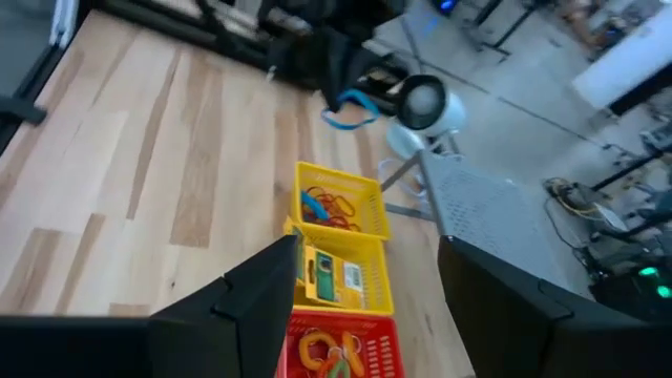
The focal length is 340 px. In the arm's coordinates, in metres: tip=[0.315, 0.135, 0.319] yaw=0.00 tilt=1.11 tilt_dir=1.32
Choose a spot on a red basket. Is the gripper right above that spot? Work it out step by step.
Red basket: at (374, 329)
Where the gripper would land: below the image
Gap right in the image ≈ 0.204 m
Gap up in the image ≈ 0.091 m
Image right, in the arm's axes = (cos(yaw), sin(yaw)) = (cos(0.00), sin(0.00)) = (1.000, 0.000)
Image up, in the arm's axes = (-sin(yaw), cos(yaw)) = (0.000, 1.000)
Move = gap right * image right + gap up * image up = 0.204 * (1.000, 0.000) + 0.091 * (0.000, 1.000) = (0.204, 0.091) m
Target = tip + move = (0.315, 0.135) + (0.204, 0.091) = (0.519, 0.226) m
Distance to move = sqrt(0.204^2 + 0.091^2) = 0.223 m
Lined up (within 0.02 m)? 0.223 >= 0.02, so no
